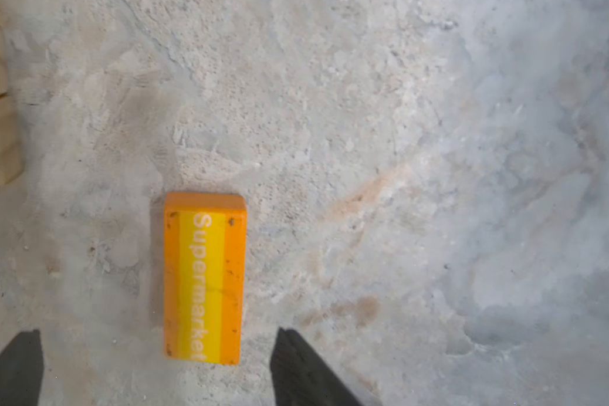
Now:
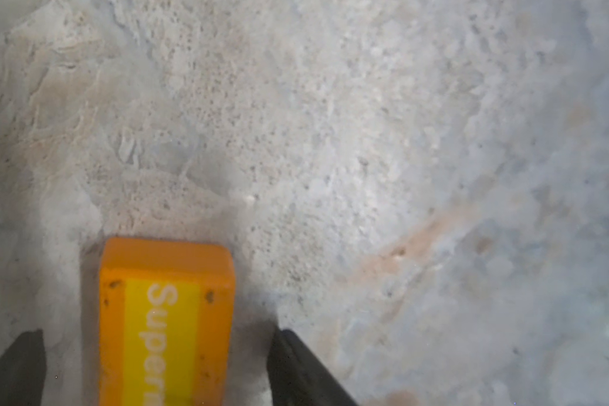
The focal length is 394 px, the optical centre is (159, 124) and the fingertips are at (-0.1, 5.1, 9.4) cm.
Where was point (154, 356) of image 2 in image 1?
[198, 261]
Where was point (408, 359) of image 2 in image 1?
[370, 273]
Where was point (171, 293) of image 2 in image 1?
[207, 219]
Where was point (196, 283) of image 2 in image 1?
[222, 213]
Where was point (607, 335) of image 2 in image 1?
[510, 254]
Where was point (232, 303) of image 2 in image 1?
[246, 229]
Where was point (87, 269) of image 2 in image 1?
[154, 213]
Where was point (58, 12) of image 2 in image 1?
[136, 54]
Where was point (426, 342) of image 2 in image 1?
[382, 261]
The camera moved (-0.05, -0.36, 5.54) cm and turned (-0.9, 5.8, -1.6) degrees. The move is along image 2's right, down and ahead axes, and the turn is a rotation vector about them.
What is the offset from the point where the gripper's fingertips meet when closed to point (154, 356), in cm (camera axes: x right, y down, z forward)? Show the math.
In image 1: (198, 261)
Lens distortion: small
Corrected for the turn = (198, 261) rotated by (0.9, -5.8, 1.6) degrees = (154, 254)
Parallax in y = 254 - 356 = -102 px
Pixels from centre = 254 - 124 = 130 px
Depth = (focal length * move down - pixels from centre * move ahead) / parallax = (394 * (-0.36) - 130 * 5.54) / (-102) = (-141.84 - 720.2) / (-102) = -862.04 / (-102) = 8.5 cm
Right of the camera: about -0.1 cm
Down from the camera: about 4.6 cm
From the fingertips = (right, down, depth) - fingertips = (-0.1, 4.6, 8.5) - (-0.1, 5.1, 9.4) = (0.0, -0.5, -0.9) cm
Between the fingers? yes
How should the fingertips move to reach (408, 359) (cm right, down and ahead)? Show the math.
In image 1: (370, 273)
Lens distortion: small
Corrected for the turn = (370, 273) rotated by (0.9, -5.8, 1.6) degrees = (316, 264)
Parallax in y = 264 - 359 = -95 px
Pixels from centre = 264 - 124 = 140 px
Depth = (focal length * move down - pixels from centre * move ahead) / parallax = (394 * (-0.36) - 140 * 5.54) / (-95) = (-141.84 - 775.6) / (-95) = -917.44 / (-95) = 9.7 cm
Right of the camera: about 6.1 cm
Down from the camera: about 5.4 cm
From the fingertips = (right, down, depth) - fingertips = (6.1, 5.4, 9.7) - (-0.1, 5.1, 9.4) = (6.2, 0.3, 0.3) cm
Between the fingers? no
